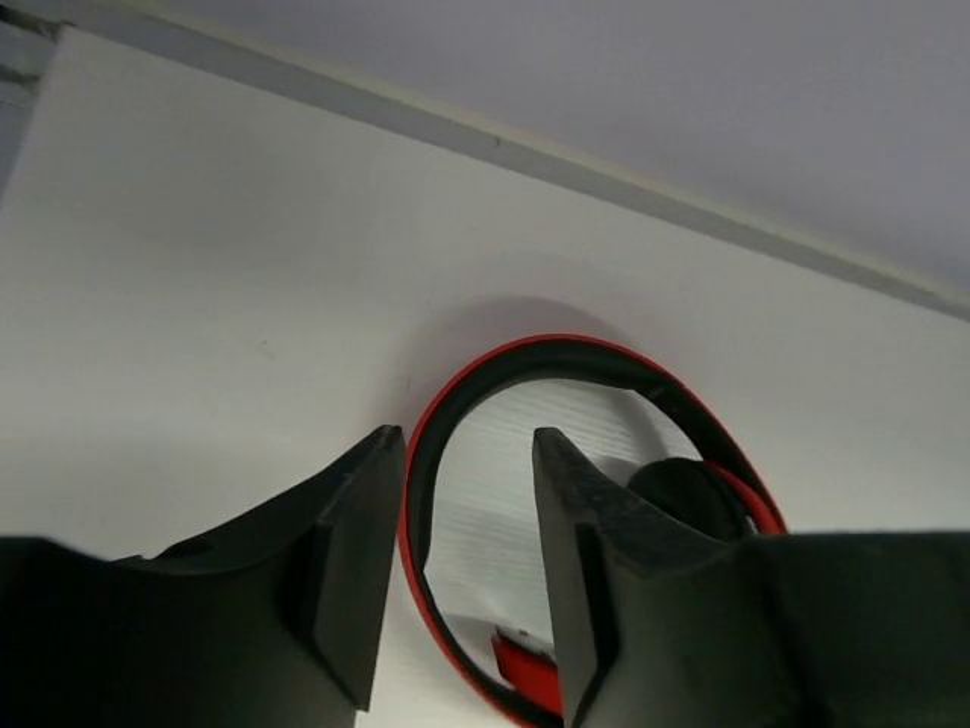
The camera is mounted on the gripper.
1. A vertical line starts at the photo's centre and slides sideways. To cross the headphones located at x=716, y=493 before reaching a side edge, which way should it slide, left or right?
right
2. To get the headphones located at x=716, y=493 out of the picture by the longest sideways route, do I slide it right or left?
left
3. If the gripper shifted slightly left, as seen from its camera, would its distance to the dark ear cup located at x=682, y=486 become smaller or larger?
larger
